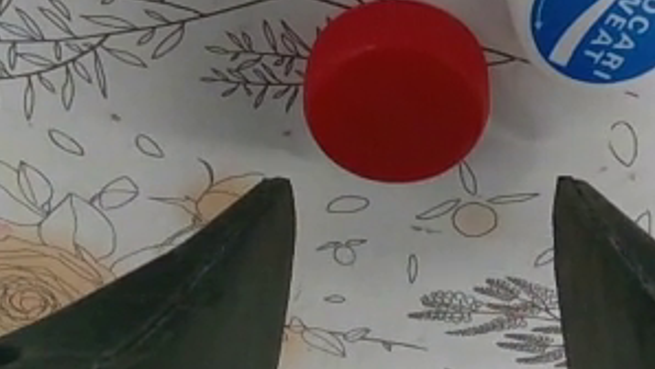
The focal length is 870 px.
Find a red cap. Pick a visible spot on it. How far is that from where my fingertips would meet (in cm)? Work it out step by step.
Where the fingertips would meet: at (423, 200), depth: about 14.9 cm
Red cap: at (398, 91), depth: about 14.1 cm
Ahead = object depth - fingertip depth = 14.1 - 14.9 = -0.8 cm
Right of the fingertips: about -0.4 cm
Down from the fingertips: about -1.9 cm
Straight-line distance = sqrt(ahead^2 + right^2 + down^2) = sqrt((-0.8)^2 + (-0.4)^2 + (-1.9)^2) = 2.1 cm
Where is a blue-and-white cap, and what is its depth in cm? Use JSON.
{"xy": [601, 12], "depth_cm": 13.1}
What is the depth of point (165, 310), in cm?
8.8
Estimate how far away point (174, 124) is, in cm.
16.0
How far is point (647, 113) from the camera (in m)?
0.160
